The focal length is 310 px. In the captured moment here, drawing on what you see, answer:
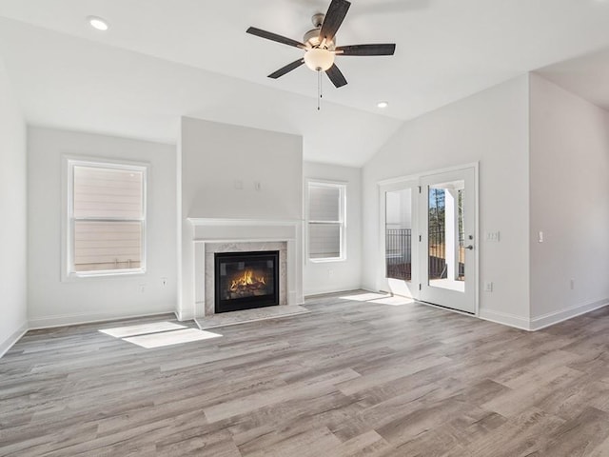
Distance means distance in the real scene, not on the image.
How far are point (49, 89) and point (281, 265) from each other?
3714 millimetres

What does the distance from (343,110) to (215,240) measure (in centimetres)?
286

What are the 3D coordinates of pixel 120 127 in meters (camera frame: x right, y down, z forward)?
(-2.58, -1.42, 4.33)

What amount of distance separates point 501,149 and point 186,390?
4.53 meters

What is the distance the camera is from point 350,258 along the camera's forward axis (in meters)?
6.45

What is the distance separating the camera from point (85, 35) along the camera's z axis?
10.0 ft

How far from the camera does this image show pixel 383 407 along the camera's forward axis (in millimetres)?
2201

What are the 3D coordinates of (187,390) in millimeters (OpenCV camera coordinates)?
(-926, 1289, 2453)

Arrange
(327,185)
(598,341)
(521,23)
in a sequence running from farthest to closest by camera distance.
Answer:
(327,185) → (598,341) → (521,23)

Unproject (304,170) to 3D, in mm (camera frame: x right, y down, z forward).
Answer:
(9, -1115, 5977)

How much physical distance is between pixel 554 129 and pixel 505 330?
2718 millimetres

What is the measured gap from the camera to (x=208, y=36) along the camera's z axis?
10.0 feet

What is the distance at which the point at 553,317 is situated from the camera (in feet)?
13.3

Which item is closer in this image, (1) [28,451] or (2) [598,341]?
(1) [28,451]

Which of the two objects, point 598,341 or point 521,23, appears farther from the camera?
point 598,341

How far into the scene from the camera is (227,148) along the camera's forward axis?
4672 millimetres

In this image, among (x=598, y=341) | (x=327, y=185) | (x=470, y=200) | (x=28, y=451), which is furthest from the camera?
(x=327, y=185)

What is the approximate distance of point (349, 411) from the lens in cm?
215

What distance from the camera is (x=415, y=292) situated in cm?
541

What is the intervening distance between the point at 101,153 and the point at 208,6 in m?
2.89

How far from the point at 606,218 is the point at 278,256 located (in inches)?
207

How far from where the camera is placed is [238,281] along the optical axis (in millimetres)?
4844

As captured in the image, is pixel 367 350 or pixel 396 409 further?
pixel 367 350
